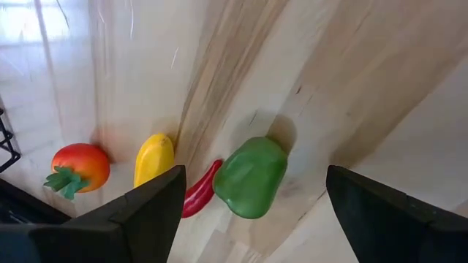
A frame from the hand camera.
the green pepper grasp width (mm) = 36
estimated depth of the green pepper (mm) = 103
